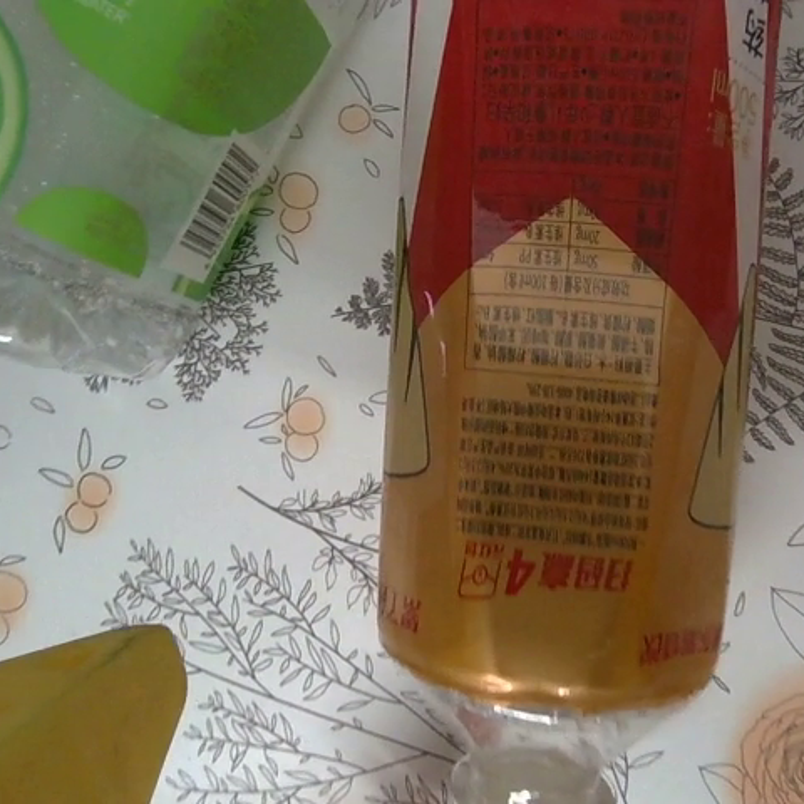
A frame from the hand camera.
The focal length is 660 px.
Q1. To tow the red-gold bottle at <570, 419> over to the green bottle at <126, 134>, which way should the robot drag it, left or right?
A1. left

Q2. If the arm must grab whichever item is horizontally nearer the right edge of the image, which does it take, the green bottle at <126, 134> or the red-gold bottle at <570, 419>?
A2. the red-gold bottle

